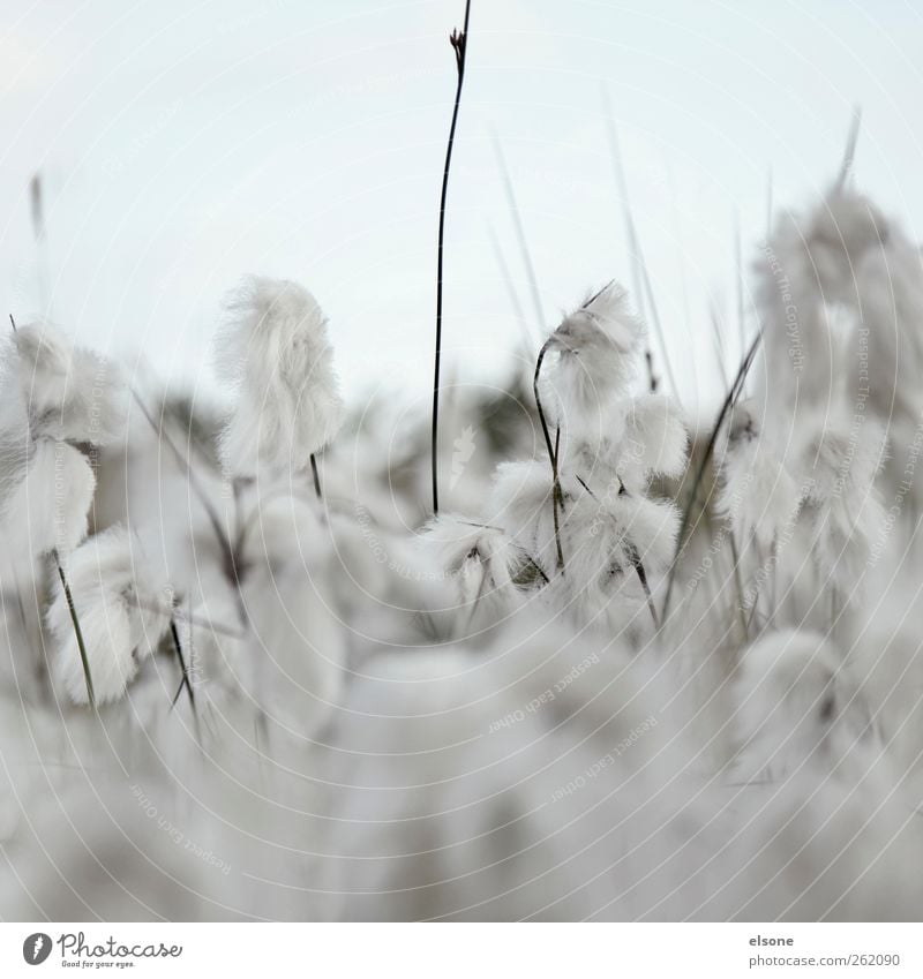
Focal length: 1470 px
**Question:** Could you tell me the width of the clump of white grass at pixel 276,377?
1) 25 mm
2) 13 mm
**Answer:** 1)

**Question:** How far does the clump of white grass at pixel 276,377 extend at its longest?
1) 42 mm
2) 68 mm
**Answer:** 1)

**Question:** What's the depth of the clump of white grass at pixel 276,377 in this frame?
1) 87 mm
2) 633 mm
3) 169 mm
4) 327 mm
**Answer:** 4)

